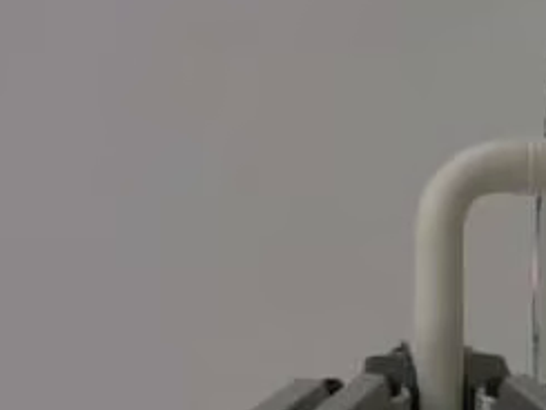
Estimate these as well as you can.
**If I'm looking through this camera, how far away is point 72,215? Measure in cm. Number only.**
54.6

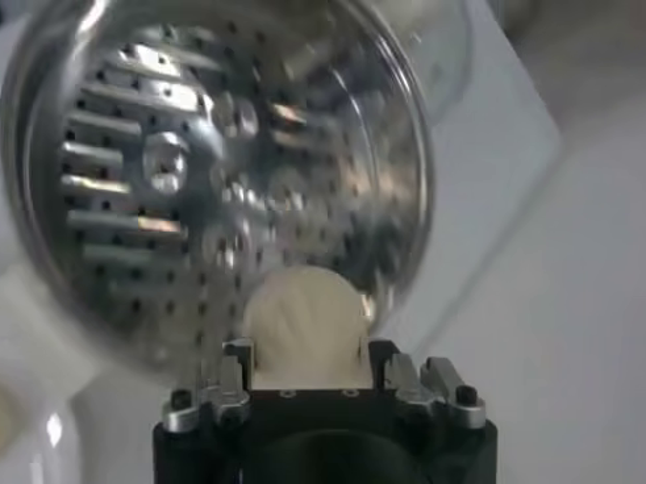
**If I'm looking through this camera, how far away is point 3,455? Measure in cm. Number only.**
36.9

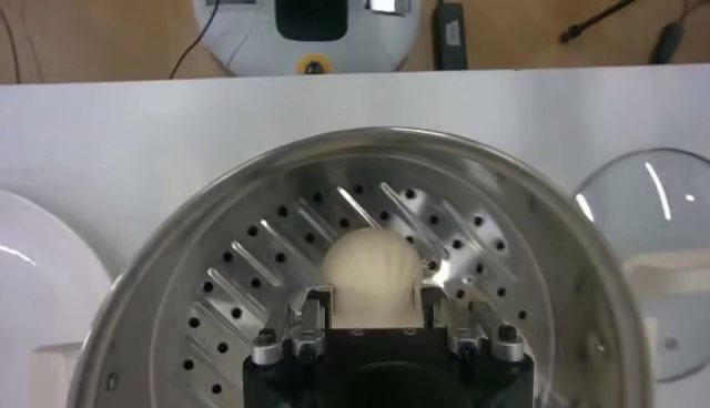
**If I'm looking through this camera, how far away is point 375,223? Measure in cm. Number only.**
24.7

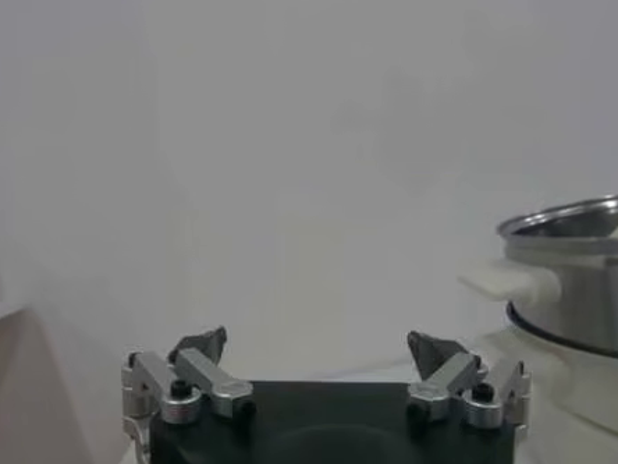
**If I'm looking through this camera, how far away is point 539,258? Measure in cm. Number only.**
32.3

